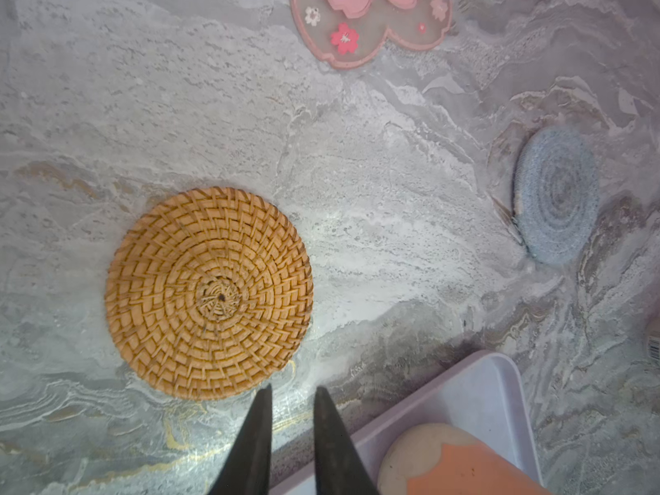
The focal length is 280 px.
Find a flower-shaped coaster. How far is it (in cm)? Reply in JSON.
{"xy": [344, 28], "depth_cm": 17.0}
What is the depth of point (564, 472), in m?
0.262
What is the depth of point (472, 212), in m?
0.211
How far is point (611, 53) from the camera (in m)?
0.258
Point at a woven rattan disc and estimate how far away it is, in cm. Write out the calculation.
Location: (210, 296)
Endpoints: (199, 189), (218, 398)
Size in the image = √((218 − 199)² + (398 − 189)²) = 210 px
True size ≈ 10.6 cm
Distance = focal length × true size ÷ size in the image = 280 × 10.6 ÷ 210 = 14.1 cm
